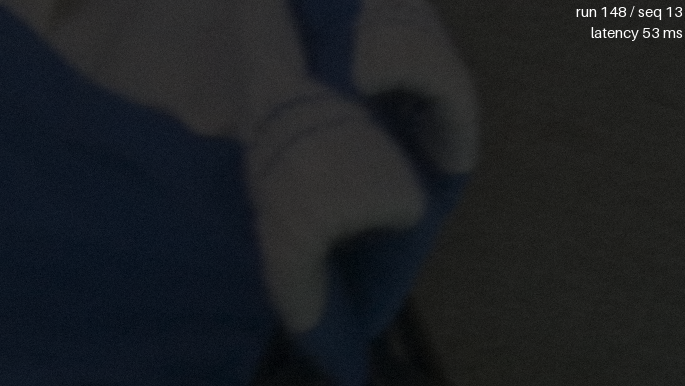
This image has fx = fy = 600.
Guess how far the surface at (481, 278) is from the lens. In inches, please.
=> About 4.8 in.
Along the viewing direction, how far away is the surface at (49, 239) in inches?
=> I'd say 4.3 in.
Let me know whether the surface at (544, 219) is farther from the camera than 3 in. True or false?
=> true
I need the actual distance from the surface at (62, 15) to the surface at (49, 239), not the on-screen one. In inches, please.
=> About 1.6 in apart.
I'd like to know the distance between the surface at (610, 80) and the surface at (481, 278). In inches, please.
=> It's about 1.8 in.
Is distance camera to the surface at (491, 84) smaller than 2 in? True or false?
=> false
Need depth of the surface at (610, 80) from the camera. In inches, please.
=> The camera is 4.7 in from the surface at (610, 80).
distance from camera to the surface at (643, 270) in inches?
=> The camera is 4.6 in from the surface at (643, 270).
